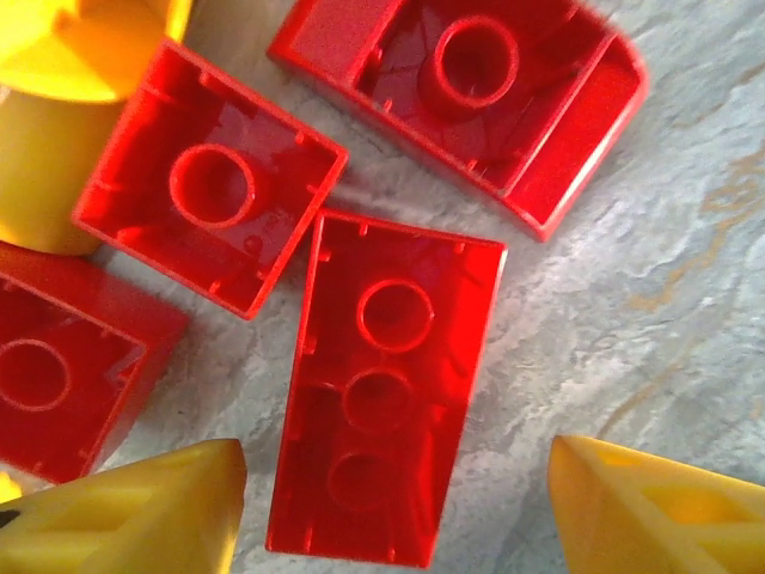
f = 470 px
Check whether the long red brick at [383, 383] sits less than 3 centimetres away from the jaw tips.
yes
